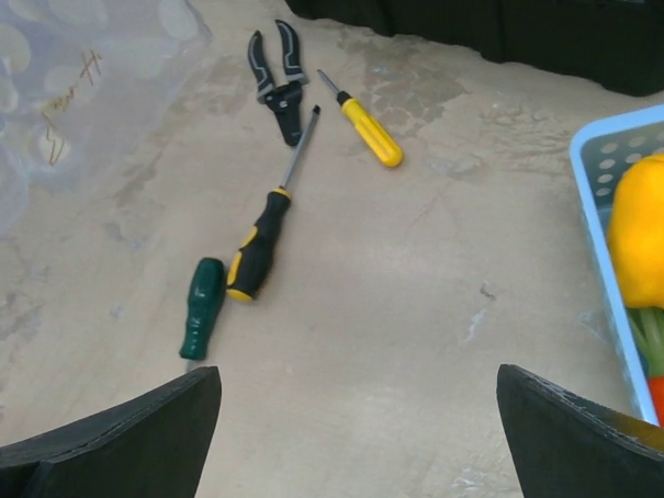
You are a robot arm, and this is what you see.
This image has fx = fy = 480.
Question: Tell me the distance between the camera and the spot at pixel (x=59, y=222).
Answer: 551 mm

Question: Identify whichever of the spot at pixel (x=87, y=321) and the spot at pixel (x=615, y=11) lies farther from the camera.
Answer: the spot at pixel (x=87, y=321)

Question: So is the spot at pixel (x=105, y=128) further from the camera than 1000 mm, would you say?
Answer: nope

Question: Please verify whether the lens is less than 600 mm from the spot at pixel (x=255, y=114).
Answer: yep

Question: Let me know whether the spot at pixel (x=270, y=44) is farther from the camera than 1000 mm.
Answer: nope

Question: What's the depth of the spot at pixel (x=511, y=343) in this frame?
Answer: 312 mm

